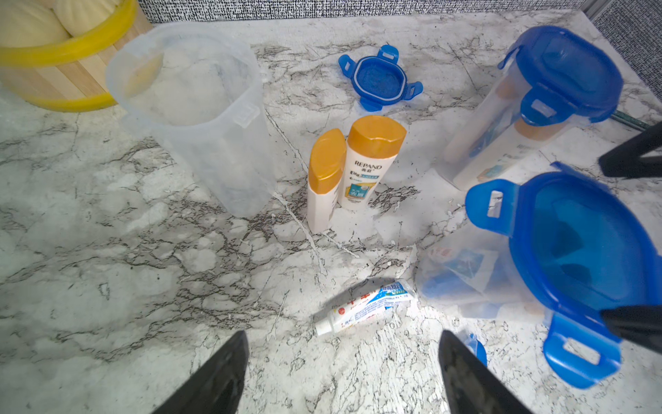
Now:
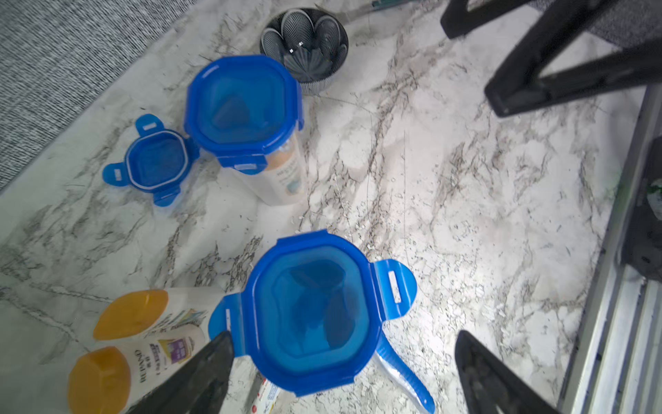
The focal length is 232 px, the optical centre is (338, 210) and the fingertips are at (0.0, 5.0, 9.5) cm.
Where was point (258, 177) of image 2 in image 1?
[503, 134]
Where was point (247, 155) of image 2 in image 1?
[563, 99]
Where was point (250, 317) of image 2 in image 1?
[524, 211]
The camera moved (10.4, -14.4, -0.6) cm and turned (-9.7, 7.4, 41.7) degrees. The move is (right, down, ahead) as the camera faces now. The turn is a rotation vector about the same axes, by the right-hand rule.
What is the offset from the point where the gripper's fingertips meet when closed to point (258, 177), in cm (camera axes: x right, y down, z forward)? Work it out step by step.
Match in image 1: (503, 134)
Lens distortion: small
Corrected for the turn = (503, 134) rotated by (9.7, -7.4, -41.7) degrees = (371, 9)
Disparity in y = 9 - 177 = -168 px
Pixels from centre = 9 - 210 = -201 px
Depth = (focal length · move down - pixels from centre · move ahead) / disparity = (232 · (-14.4) - (-201) · (-0.6)) / (-168) = (-3340.8 - 120.6) / (-168) = -3461.4 / (-168) = 20.6 cm
Right of the camera ≈ -7.1 cm
Down from the camera ≈ -2.7 cm
Offset = (right, down, depth) - fingertips = (-7.1, -2.7, 20.6) - (0.0, 5.0, 9.5) = (-7.1, -7.7, 11.1) cm
Between the fingers? no
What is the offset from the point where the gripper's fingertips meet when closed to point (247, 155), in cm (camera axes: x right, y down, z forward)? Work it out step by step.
Match in image 1: (563, 99)
Lens distortion: small
Corrected for the turn = (563, 99) rotated by (9.7, -7.4, -41.7) degrees = (395, -64)
Disparity in y = -64 - 155 = -219 px
Pixels from centre = -64 - 210 = -274 px
Depth = (focal length · move down - pixels from centre · move ahead) / disparity = (232 · (-14.4) - (-274) · (-0.6)) / (-219) = (-3340.8 - 164.4) / (-219) = -3505.2 / (-219) = 16.0 cm
Right of the camera ≈ -6.3 cm
Down from the camera ≈ -3.5 cm
Offset = (right, down, depth) - fingertips = (-6.3, -3.5, 16.0) - (0.0, 5.0, 9.5) = (-6.3, -8.5, 6.5) cm
Between the fingers? no
